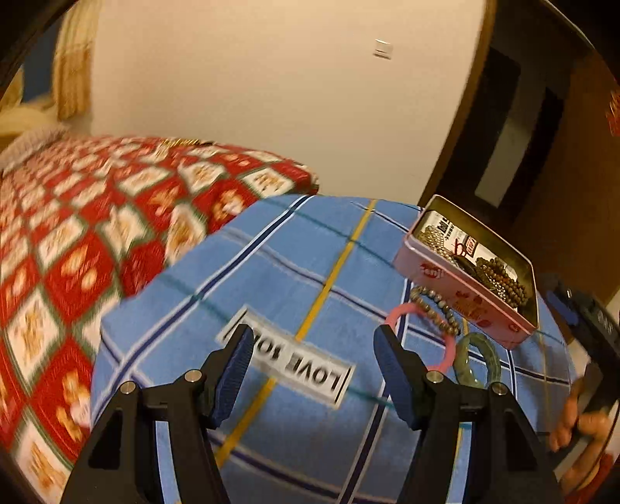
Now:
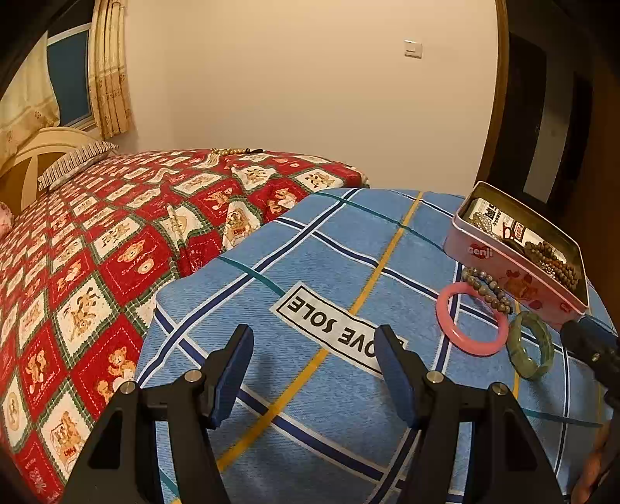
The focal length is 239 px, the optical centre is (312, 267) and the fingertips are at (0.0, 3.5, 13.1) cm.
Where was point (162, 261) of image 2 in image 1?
[105, 276]
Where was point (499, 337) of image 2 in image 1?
[446, 358]
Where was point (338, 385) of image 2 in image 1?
[289, 414]
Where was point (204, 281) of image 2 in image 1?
[149, 305]
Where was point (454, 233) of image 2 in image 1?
[406, 251]
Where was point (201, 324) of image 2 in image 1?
[148, 355]
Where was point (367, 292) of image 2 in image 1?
[313, 316]
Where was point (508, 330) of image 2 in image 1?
[455, 350]
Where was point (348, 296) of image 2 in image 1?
[294, 320]
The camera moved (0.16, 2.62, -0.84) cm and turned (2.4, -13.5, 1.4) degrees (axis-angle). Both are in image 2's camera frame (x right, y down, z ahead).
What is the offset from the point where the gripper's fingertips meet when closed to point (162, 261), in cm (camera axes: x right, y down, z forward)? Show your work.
Same point in image 1: (105, 276)
Lens distortion: too large to triangulate
Depth by eye ≈ 22.3 cm
Right of the camera ≈ -16.3 cm
Down from the camera ≈ -0.6 cm
From the fingertips = (right, down, depth) − fingertips = (-16.3, -0.6, 22.3) − (0.0, 3.5, 13.1) = (-16.3, -4.1, 9.2) cm
Between the fingers? no
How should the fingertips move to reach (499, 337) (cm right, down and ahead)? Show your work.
Same point in image 1: (446, 358)
Lens distortion: noticeable, but triangulation still works here
Corrected for the turn = (446, 358) rotated by (-2.4, 13.5, -1.4) degrees = (540, 384)
Shift in y = 384 − 337 = 47 px
Pixels from centre = 384 − 267 = 117 px
Depth = (focal length × move down − pixels from centre × move ahead) ÷ shift = (239 × 2.62 − 117 × (-0.84)) ÷ 47 = (626.18 − (-98.28)) ÷ 47 = 724.46 ÷ 47 = 15.4 cm
Right of the camera ≈ 16.3 cm
Down from the camera ≈ 6.2 cm
From the fingertips = (right, down, depth) − fingertips = (16.3, 6.2, 15.4) − (0.0, 3.5, 13.1) = (16.3, 2.7, 2.3) cm
Between the fingers? no
